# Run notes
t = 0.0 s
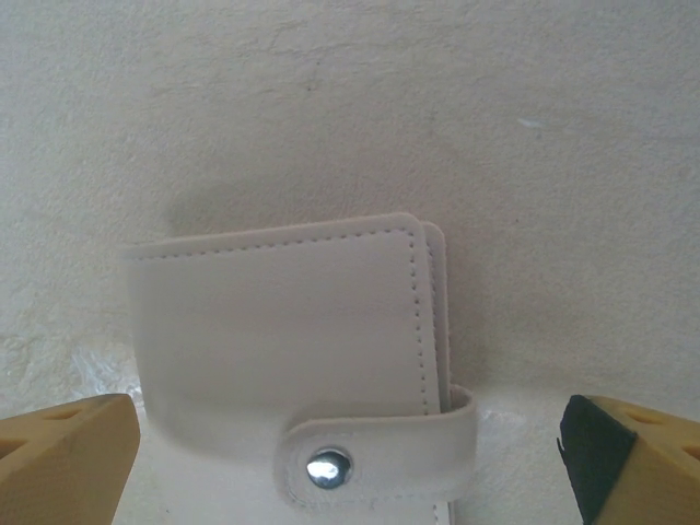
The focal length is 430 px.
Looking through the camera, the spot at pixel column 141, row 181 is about 12 centimeters away.
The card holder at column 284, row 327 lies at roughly 9 centimeters from the camera.
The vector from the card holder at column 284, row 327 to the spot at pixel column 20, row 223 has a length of 9 centimeters.
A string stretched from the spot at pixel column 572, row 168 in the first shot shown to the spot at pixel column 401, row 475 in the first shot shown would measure 8 centimeters.
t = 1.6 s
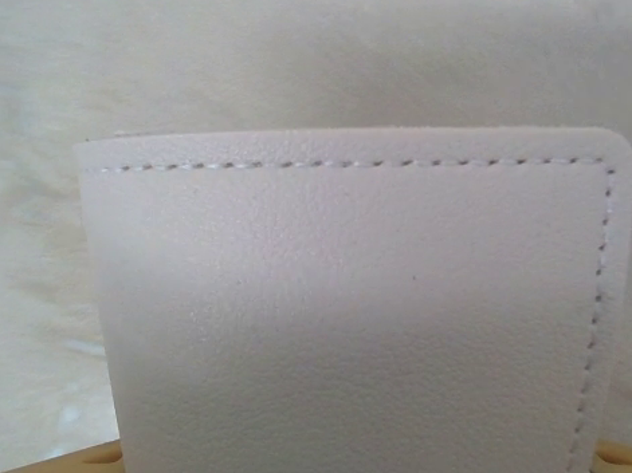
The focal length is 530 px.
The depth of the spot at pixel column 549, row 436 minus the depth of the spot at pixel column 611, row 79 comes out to -4 centimeters.
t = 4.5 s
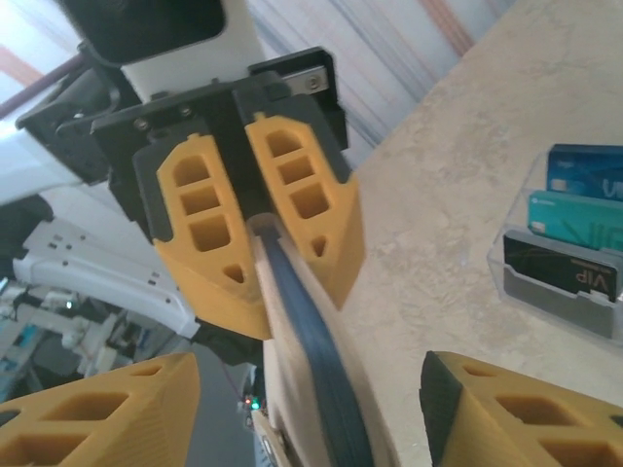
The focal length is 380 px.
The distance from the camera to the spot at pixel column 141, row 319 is 105 centimeters.
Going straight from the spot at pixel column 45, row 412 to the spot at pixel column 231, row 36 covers 12 centimeters.
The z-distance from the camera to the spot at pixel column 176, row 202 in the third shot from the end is 12 centimeters.
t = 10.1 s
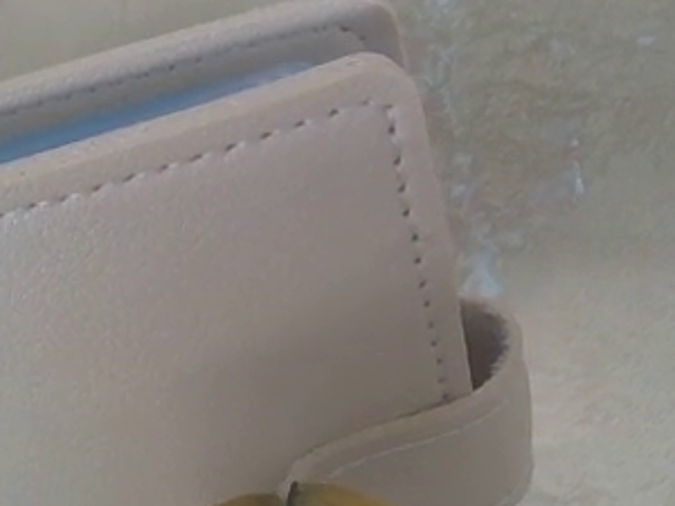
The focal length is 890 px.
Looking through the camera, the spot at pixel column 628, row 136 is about 27 centimeters away.
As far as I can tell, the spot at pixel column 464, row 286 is 28 centimeters from the camera.
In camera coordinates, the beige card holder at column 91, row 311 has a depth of 8 centimeters.
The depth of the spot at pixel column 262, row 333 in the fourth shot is 9 centimeters.
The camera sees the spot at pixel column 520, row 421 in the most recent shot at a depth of 11 centimeters.
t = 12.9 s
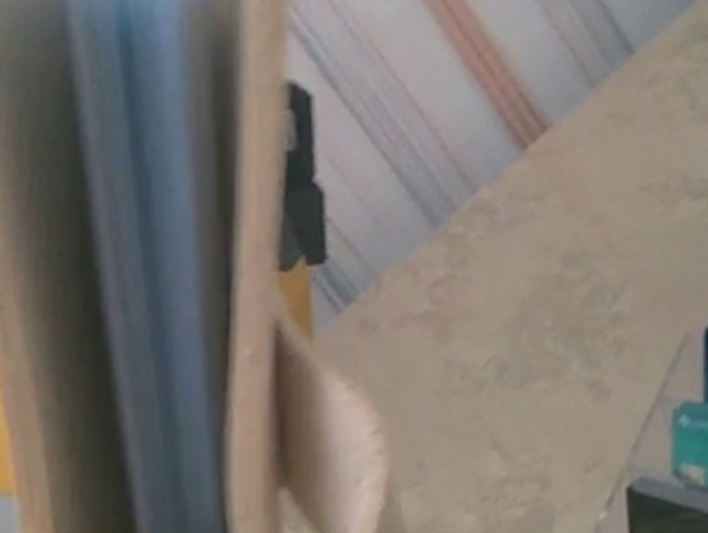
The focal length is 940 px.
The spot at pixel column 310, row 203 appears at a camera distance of 22 centimeters.
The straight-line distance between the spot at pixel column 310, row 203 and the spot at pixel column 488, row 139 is 65 centimeters.
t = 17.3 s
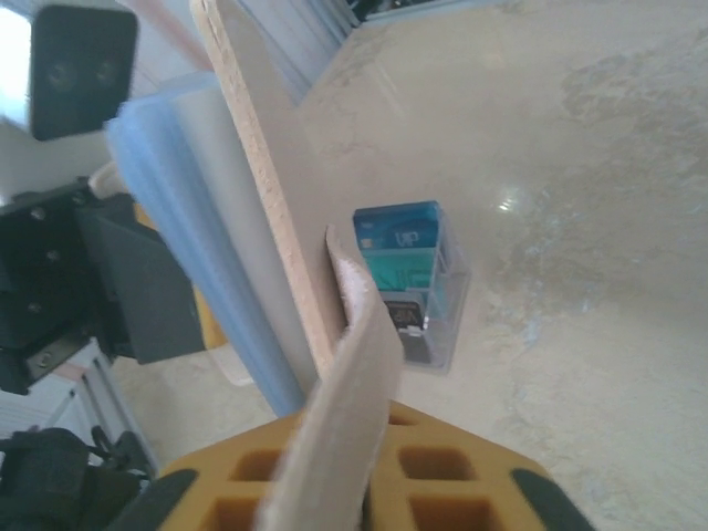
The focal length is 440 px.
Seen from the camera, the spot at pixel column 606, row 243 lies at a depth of 32 centimeters.
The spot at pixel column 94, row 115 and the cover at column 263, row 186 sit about 12 centimeters from each other.
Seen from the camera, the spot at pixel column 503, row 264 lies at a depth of 37 centimeters.
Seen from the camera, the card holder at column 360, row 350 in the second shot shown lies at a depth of 6 centimeters.
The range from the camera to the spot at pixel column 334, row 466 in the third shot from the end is 10 centimeters.
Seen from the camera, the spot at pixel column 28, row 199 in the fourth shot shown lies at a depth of 8 centimeters.
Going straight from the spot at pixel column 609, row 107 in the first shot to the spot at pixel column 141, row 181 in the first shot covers 12 centimeters.
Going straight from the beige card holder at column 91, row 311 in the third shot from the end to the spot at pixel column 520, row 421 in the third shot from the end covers 5 centimeters.
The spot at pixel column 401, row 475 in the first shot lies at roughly 9 centimeters from the camera.
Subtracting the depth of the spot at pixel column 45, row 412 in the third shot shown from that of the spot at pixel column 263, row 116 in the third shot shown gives 6 centimeters.
